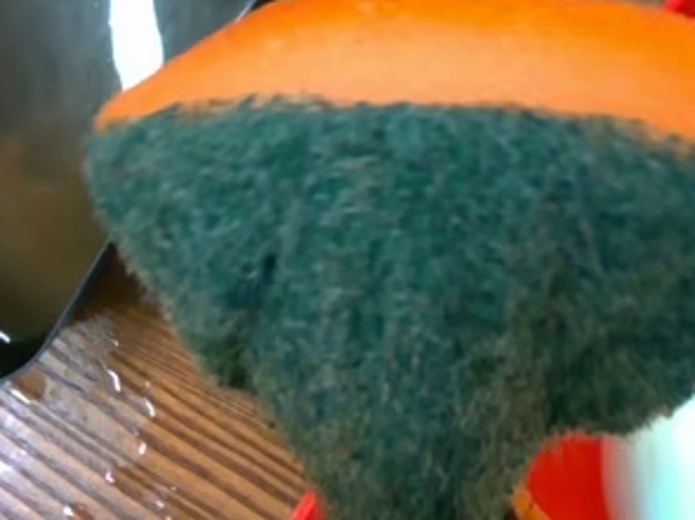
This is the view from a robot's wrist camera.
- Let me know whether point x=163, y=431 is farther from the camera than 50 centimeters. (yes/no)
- no
